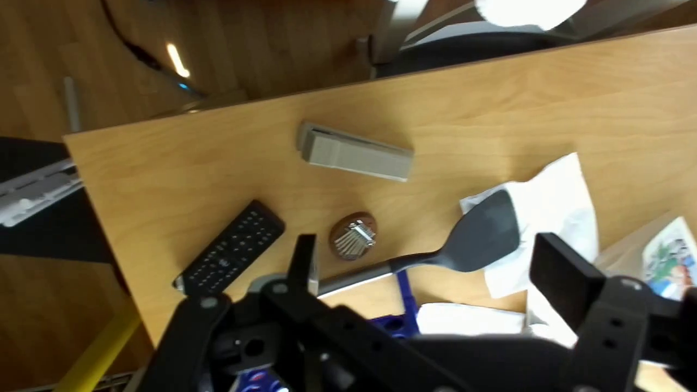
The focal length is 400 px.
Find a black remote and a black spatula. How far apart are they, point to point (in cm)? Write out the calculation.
Black remote: at (255, 229), depth ~ 49.1 cm
Black spatula: at (485, 234), depth ~ 52.2 cm
Difference across the image ~ 29.4 cm
Depth difference = 52.2 - 49.1 = 3.1 cm
Total distance = sqrt(difference across the image**2 + depth difference**2) = sqrt(29.4**2 + 3.1**2) = 29.6 cm
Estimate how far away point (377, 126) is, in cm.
48.3
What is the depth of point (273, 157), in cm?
48.9
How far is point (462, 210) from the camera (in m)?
0.528
